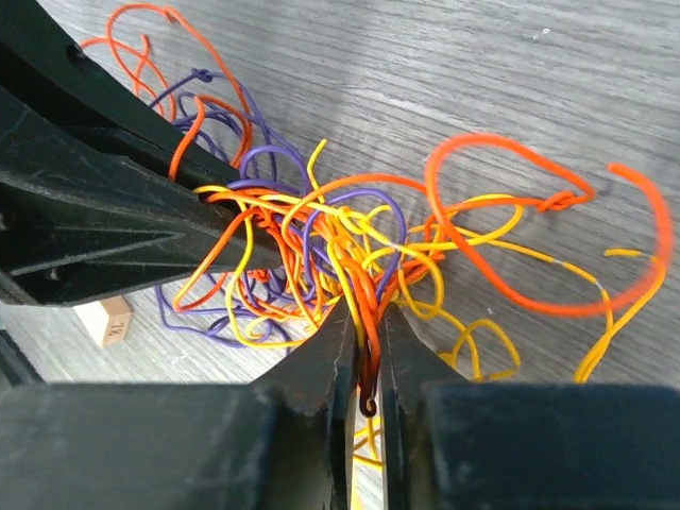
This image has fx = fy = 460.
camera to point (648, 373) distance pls Roughly 0.115 m.
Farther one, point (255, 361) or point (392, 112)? Point (255, 361).
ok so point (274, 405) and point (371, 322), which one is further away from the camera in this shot Point (371, 322).
